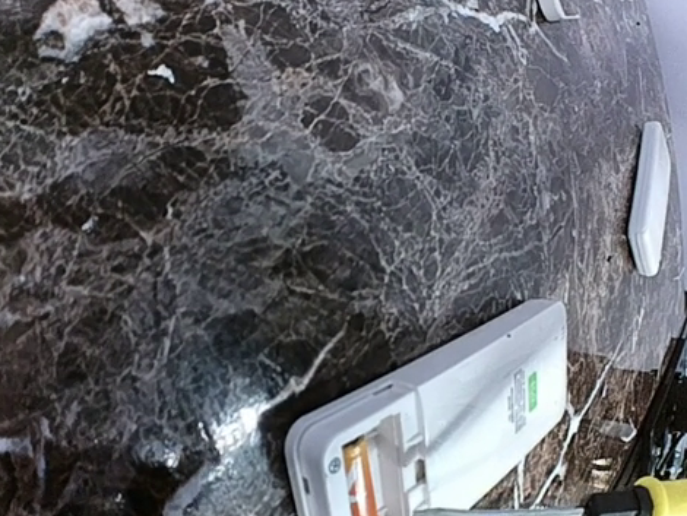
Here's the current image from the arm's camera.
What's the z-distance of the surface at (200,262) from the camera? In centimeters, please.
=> 10 cm
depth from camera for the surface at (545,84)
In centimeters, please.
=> 23 cm
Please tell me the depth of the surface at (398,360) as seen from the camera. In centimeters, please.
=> 15 cm
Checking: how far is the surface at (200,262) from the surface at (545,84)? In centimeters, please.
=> 20 cm
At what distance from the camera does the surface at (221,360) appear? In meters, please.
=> 0.11 m
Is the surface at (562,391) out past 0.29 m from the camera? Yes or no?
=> no
